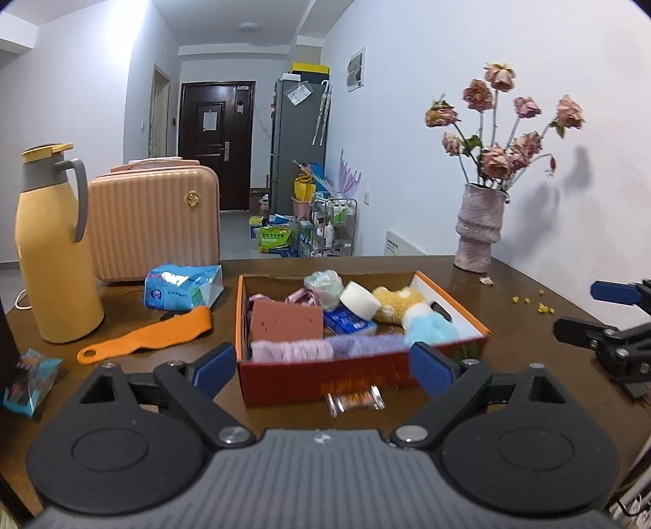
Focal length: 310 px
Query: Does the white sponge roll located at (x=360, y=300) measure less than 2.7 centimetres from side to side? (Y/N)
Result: N
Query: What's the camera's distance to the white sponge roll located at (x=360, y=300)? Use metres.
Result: The white sponge roll located at (x=360, y=300) sits about 0.456 metres away.
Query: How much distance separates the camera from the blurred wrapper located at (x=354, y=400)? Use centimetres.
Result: Its depth is about 33.4 centimetres.
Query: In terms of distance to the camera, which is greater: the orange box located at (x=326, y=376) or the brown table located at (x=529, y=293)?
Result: That's the brown table.
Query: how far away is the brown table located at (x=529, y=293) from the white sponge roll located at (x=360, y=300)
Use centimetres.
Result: It comes to 53.7 centimetres.
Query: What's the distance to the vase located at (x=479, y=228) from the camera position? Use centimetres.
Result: Around 73.6 centimetres.
